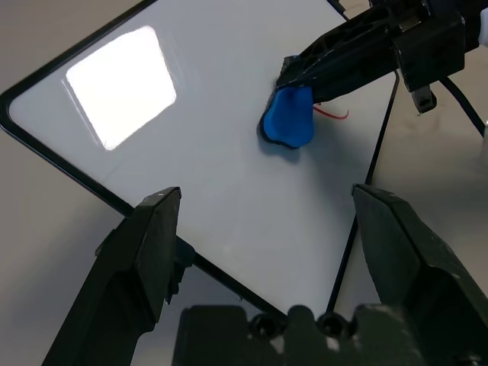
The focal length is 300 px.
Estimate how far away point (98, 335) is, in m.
0.066
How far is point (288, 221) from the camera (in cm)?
19.8
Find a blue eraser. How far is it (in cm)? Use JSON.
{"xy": [288, 117], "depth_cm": 20.9}
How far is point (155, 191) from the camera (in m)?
0.160
